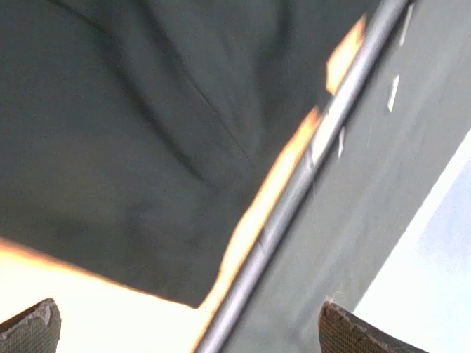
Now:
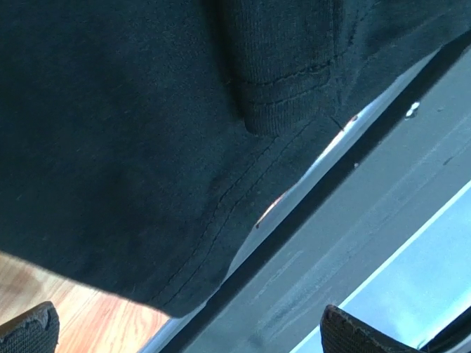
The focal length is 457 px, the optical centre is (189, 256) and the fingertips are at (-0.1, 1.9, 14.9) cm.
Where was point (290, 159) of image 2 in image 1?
[237, 199]
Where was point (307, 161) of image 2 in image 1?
[249, 197]
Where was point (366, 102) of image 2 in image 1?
[278, 148]
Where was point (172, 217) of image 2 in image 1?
[171, 239]
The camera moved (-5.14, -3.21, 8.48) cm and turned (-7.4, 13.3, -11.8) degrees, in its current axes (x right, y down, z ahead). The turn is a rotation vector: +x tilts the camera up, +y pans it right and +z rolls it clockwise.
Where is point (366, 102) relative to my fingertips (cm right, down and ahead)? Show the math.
Match in image 1: (278, 148)
Lens distortion: small
With the camera's turn undone = (278, 148) rotated by (7.4, -13.3, 11.8) degrees = (199, 97)
Shift in x = 199 - 366 = -167 px
Pixels from centre = 199 - 189 = 10 px
Depth = (focal length × move right - pixels from centre × move ahead) / shift = (457 × (-5.14) - 10 × 8.48) / (-167) = (-2348.98 - 84.8) / (-167) = -2433.78 / (-167) = 14.6 cm
Right of the camera = (x - centre x) × depth / focal length = (366 - 189) × 14.6 / 457 = 5.7 cm
Down from the camera = (y - centre y) × depth / focal length = (102 - 256) × 14.6 / 457 = -4.9 cm
Offset = (right, down, depth) - fingertips = (5.7, -4.9, 14.6) - (-0.1, 1.9, 14.9) = (5.8, -6.8, -0.3) cm
Would the fingertips close on that exact spot? no
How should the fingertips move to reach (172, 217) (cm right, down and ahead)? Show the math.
Match in image 1: (171, 239)
Lens distortion: small
With the camera's turn undone = (171, 239) rotated by (7.4, -13.3, 11.8) degrees = (72, 163)
Shift in x = 72 - 172 = -100 px
Pixels from centre = 72 - 189 = -117 px
Depth = (focal length × move right - pixels from centre × move ahead) / shift = (457 × (-5.14) - (-117) × 8.48) / (-100) = (-2348.98 - (-992.16)) / (-100) = -1356.82 / (-100) = 13.6 cm
Right of the camera = (x - centre x) × depth / focal length = (172 - 189) × 13.6 / 457 = -0.5 cm
Down from the camera = (y - centre y) × depth / focal length = (217 - 256) × 13.6 / 457 = -1.2 cm
Offset = (right, down, depth) - fingertips = (-0.5, -1.2, 13.6) - (-0.1, 1.9, 14.9) = (-0.4, -3.1, -1.3) cm
Would the fingertips close on that exact spot? no
